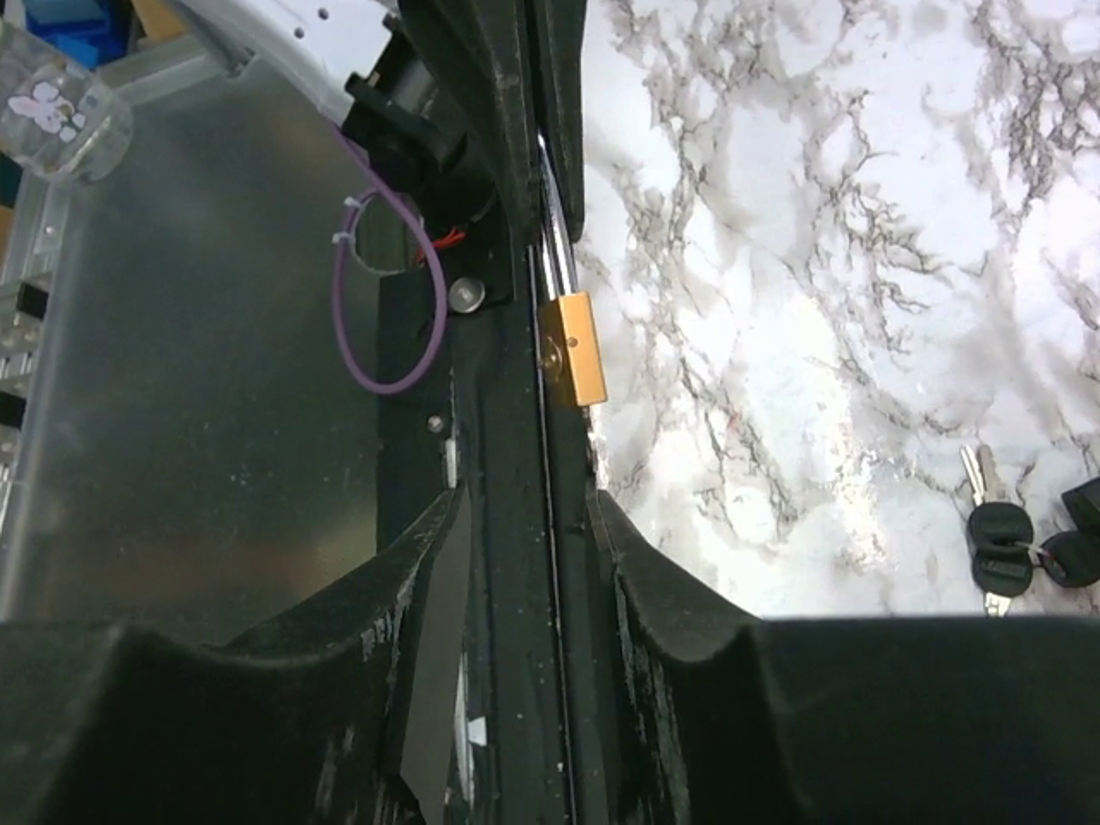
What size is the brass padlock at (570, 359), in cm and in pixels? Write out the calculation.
True size ~ 2.5 cm
Opposite edges: (560, 297), (578, 405)
Apparent size = sqrt((578 - 560)**2 + (405 - 297)**2) = 109 px
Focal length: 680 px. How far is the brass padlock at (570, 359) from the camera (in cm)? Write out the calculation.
Distance from the camera = focal length * true size / apparent size = 680 * 2.5 / 109 = 15.6 cm
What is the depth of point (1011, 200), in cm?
41.3
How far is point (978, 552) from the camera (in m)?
0.354
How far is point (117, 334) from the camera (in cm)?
62.8
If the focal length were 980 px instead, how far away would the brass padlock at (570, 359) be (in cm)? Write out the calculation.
Distance from the camera = focal length * true size / apparent size = 980 * 2.5 / 109 = 22.5 cm
